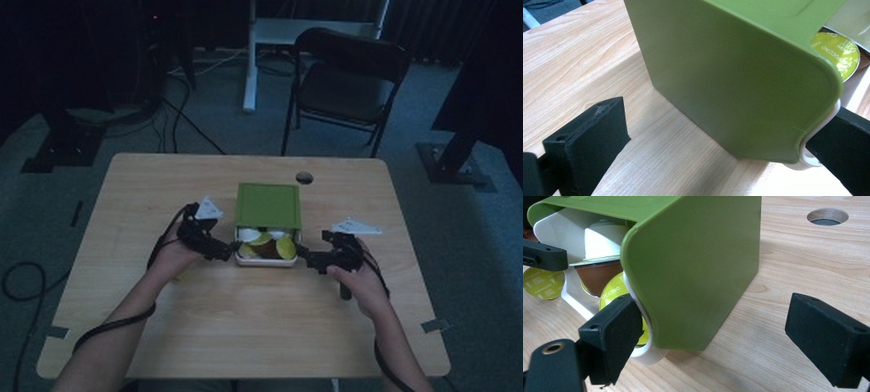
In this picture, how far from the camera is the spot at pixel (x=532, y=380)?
0.045 meters
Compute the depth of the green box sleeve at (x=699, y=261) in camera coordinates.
0.114 meters
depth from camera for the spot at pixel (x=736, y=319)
0.179 meters
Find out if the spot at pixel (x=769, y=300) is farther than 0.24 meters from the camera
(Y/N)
N
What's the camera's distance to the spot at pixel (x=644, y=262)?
0.081 meters
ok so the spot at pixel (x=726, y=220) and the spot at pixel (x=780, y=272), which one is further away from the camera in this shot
The spot at pixel (x=780, y=272)
